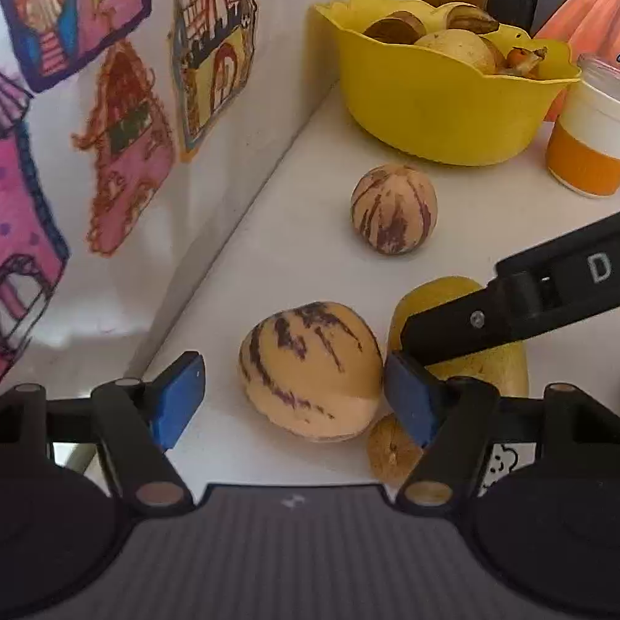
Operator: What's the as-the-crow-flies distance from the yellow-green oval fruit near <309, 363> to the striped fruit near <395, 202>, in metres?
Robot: 0.119 metres
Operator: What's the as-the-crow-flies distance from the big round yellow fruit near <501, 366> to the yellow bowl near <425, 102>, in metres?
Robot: 0.189 metres
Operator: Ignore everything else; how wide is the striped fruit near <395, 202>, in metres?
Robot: 0.048 metres
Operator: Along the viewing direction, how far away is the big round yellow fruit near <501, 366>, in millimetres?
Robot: 150 millimetres
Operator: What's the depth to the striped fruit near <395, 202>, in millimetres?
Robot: 237 millimetres
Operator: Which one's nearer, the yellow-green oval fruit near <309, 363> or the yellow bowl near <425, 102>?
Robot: The yellow-green oval fruit
